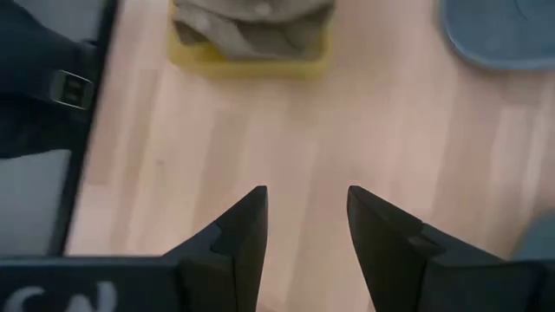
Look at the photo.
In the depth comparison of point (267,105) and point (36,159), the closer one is point (267,105).
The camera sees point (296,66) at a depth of 31.8 cm.
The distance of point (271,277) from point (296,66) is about 25.8 cm.
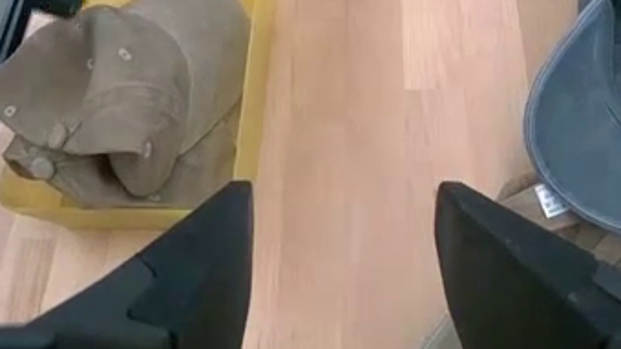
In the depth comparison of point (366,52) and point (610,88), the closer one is point (610,88).
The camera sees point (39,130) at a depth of 37.7 cm.
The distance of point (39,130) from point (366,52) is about 27.1 cm.
